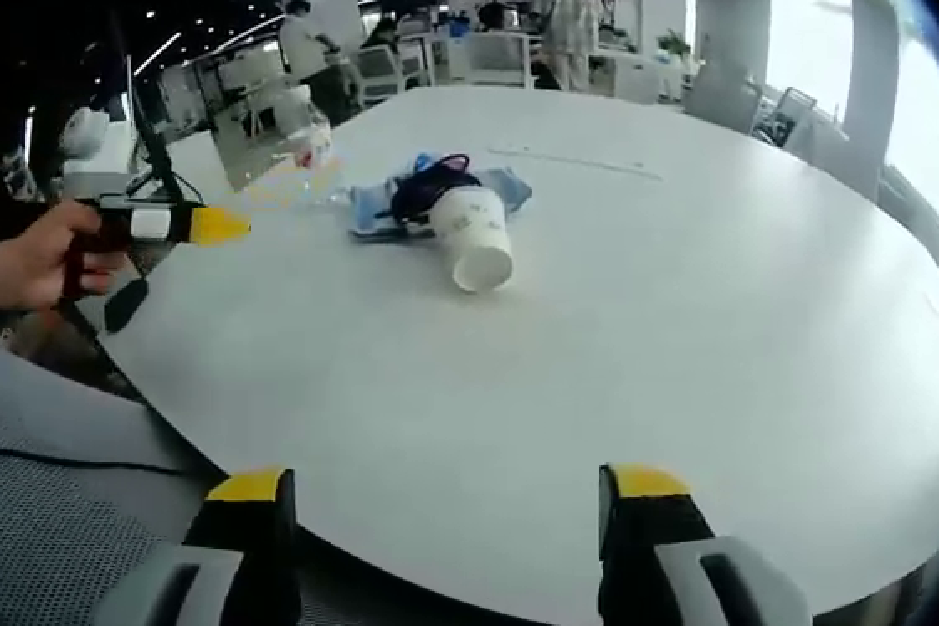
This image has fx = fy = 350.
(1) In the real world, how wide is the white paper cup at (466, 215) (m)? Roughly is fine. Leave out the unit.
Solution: 0.06
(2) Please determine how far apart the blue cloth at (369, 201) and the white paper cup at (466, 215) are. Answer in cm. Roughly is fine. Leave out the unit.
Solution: 18
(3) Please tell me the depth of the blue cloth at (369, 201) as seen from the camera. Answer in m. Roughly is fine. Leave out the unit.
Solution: 0.42
